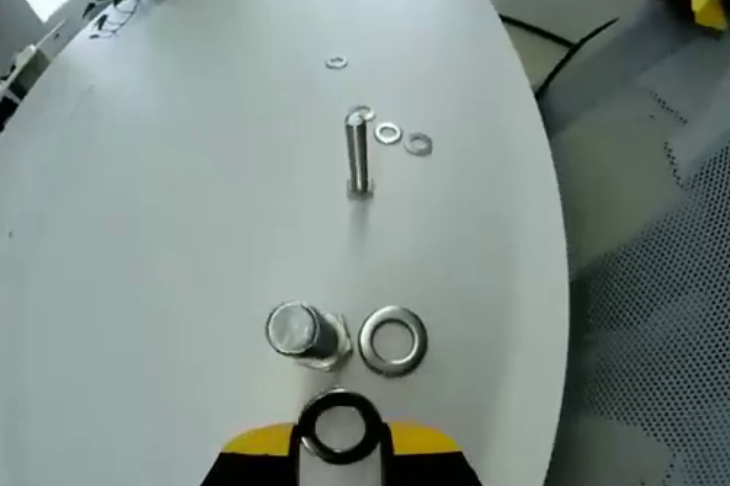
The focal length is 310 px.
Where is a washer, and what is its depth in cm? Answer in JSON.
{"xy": [391, 315], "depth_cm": 16.7}
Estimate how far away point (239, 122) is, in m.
0.218
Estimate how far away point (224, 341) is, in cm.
17.6
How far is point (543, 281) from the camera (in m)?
0.162
